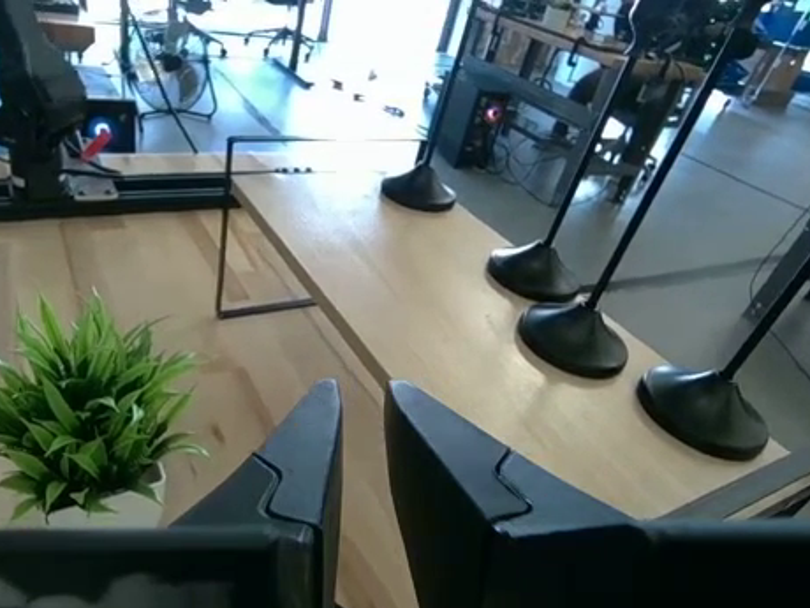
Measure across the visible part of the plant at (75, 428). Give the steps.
Actual span ≈ 8.8 cm
Endpoints: (66, 336), (84, 510)
Span in pixels = √((84 - 66)² + (510 - 336)²) = 175 px
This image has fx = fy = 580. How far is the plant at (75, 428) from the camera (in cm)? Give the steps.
Distance from the camera = focal length · actual span / span in pixels = 580 · 8.8 / 175 = 29.2 cm
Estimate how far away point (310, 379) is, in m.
0.521
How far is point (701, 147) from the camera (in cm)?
429.7
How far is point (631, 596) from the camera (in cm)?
4.0
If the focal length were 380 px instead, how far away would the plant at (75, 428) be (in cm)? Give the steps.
Distance from the camera = focal length · actual span / span in pixels = 380 · 8.8 / 175 = 19.1 cm
